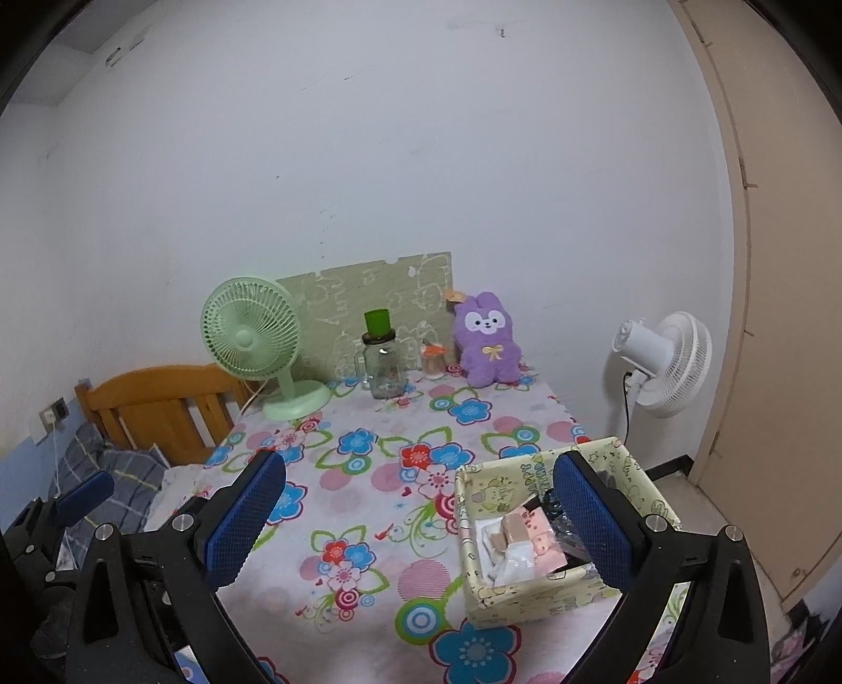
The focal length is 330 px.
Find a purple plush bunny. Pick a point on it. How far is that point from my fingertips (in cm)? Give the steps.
Where the fingertips would meet: at (421, 450), depth ≈ 12.9 cm
Purple plush bunny: at (483, 324), depth ≈ 70.4 cm
Ahead = object depth - fingertip depth = 70.4 - 12.9 = 57.5 cm
Right of the fingertips ≈ 14.3 cm
Down from the fingertips ≈ -11.7 cm
Straight-line distance = √(ahead² + right² + down²) = √(57.5² + 14.3² + (-11.7)²) = 60.4 cm
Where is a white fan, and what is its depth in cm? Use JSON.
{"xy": [671, 357], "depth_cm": 63.2}
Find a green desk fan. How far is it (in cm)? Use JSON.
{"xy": [250, 319], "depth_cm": 54.1}
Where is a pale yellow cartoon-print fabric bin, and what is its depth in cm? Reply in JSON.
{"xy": [489, 490], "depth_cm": 33.5}
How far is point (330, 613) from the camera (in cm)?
26.0
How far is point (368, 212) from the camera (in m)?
0.694
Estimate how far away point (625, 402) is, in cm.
72.7
